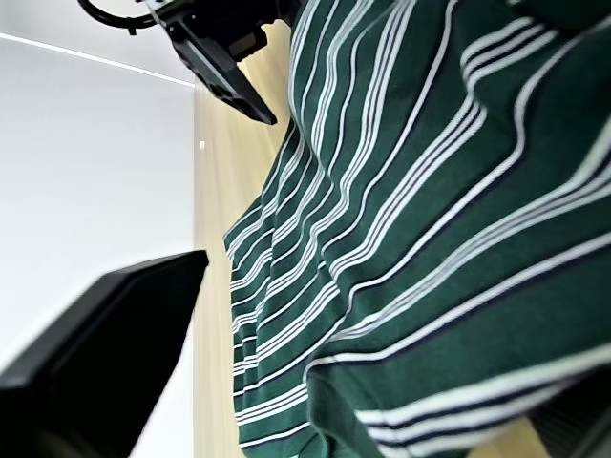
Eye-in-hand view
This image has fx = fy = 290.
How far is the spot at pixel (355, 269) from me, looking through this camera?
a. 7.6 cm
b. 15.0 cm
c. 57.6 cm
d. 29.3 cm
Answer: b. 15.0 cm
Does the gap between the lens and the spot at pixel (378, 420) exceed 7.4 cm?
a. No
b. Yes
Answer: b. Yes
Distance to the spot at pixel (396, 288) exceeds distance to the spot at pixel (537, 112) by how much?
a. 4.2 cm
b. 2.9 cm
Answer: a. 4.2 cm
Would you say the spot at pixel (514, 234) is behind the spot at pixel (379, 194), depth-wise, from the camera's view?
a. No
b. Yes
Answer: a. No
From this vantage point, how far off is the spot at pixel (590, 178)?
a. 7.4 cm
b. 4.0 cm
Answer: a. 7.4 cm
